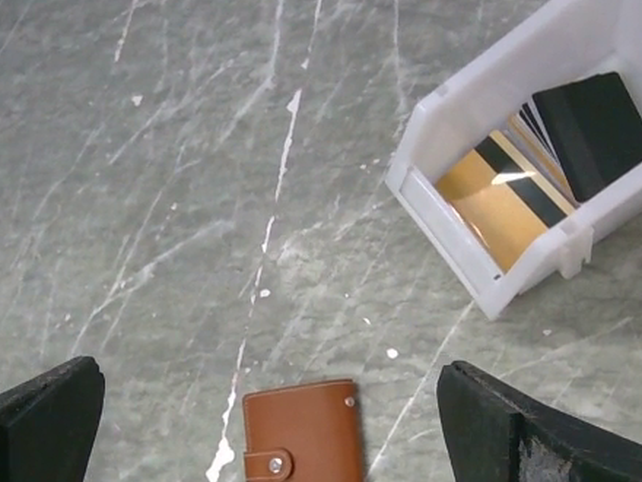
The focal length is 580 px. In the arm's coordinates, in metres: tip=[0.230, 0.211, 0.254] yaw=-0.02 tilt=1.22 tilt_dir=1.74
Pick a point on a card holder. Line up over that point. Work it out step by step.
Card holder: pixel (304, 459)
Spot straight below the gripper: (461, 430)
Error right in the picture: about -0.100 m
Error up in the picture: about -0.017 m
Picture right, in the arm's axes = (cos(yaw), sin(yaw)) = (cos(-0.02), sin(-0.02)) = (1.000, -0.020)
Picture up, in the arm's axes = (-sin(yaw), cos(yaw)) = (0.020, 1.000)
Move = error right * picture right + error up * picture up = -0.100 * (1.000, -0.020) + (-0.017) * (0.020, 1.000) = (-0.100, -0.015) m
Target = tip + move = (0.230, 0.211) + (-0.100, -0.015) = (0.130, 0.196) m
Distance to move = sqrt((-0.100)^2 + (-0.015)^2) = 0.101 m
Already lined up (within 0.02 m)? 0.101 >= 0.02, so no
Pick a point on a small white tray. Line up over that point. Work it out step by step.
Small white tray: pixel (632, 18)
Spot straight below the gripper: (461, 430)
Error right in the picture: about 0.126 m
Error up in the picture: about 0.226 m
Picture right, in the arm's axes = (cos(yaw), sin(yaw)) = (cos(-0.02), sin(-0.02)) = (1.000, -0.020)
Picture up, in the arm's axes = (-sin(yaw), cos(yaw)) = (0.020, 1.000)
Move = error right * picture right + error up * picture up = 0.126 * (1.000, -0.020) + 0.226 * (0.020, 1.000) = (0.131, 0.223) m
Target = tip + move = (0.230, 0.211) + (0.131, 0.223) = (0.361, 0.434) m
Distance to move = sqrt(0.131^2 + 0.223^2) = 0.259 m
Already lined up (within 0.02 m)? 0.259 >= 0.02, so no
